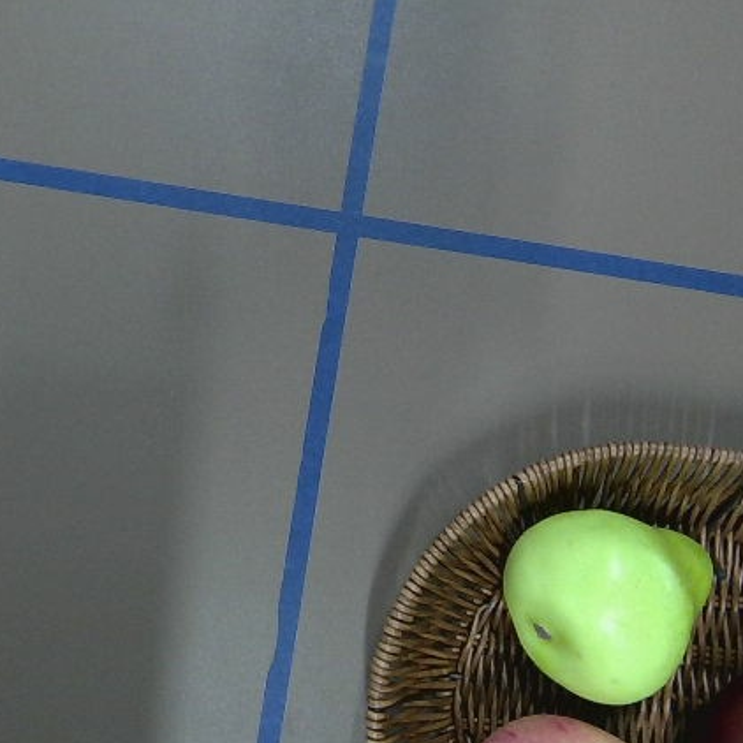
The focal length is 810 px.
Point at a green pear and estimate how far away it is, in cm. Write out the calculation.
Pixel: (608, 588)
Endpoints: (564, 686), (632, 518)
Size in the image = √((632 - 564)² + (686 - 518)²) = 181 px
True size ≈ 7.2 cm
Distance = focal length × true size / size in the image = 810 × 7.2 / 181 = 32.2 cm
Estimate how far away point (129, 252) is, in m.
0.372
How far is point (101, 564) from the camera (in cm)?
36.7
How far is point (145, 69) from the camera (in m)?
0.374
